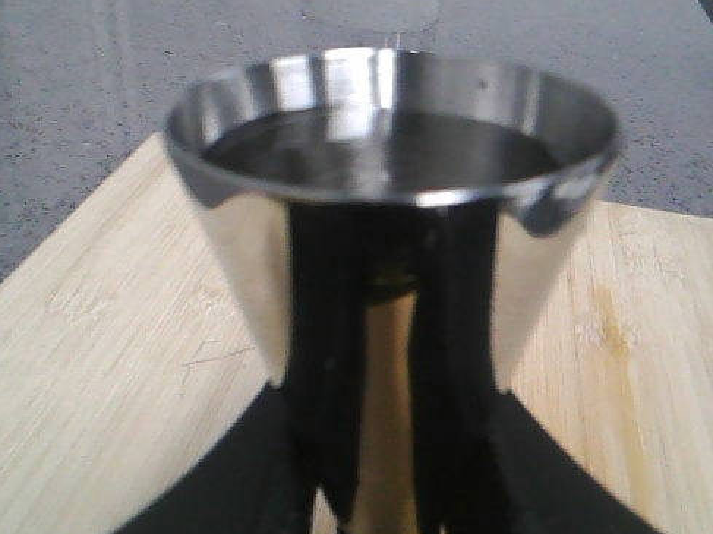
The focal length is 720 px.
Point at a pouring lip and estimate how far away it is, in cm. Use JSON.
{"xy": [581, 176], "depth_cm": 6.3}
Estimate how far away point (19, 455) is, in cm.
17.5
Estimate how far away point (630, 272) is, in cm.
26.3
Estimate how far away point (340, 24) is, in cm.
51.5
